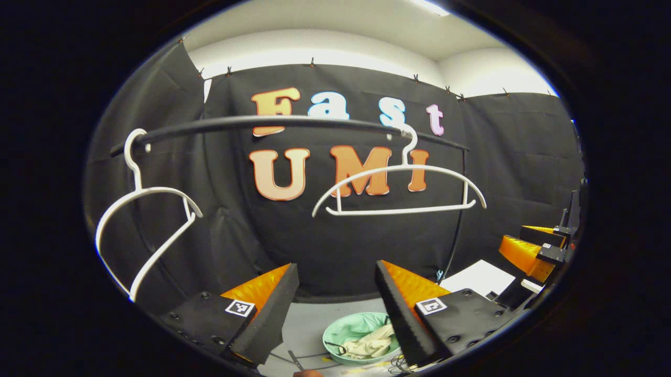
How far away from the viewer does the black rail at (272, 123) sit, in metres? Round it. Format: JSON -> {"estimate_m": 0.19}
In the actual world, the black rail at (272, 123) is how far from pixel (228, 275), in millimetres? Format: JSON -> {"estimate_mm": 1068}
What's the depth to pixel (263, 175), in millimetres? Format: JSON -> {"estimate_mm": 909}
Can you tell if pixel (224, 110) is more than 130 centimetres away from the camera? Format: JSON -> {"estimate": false}
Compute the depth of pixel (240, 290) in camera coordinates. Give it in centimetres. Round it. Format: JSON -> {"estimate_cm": 8}
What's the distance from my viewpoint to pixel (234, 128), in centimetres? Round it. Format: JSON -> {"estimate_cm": 17}
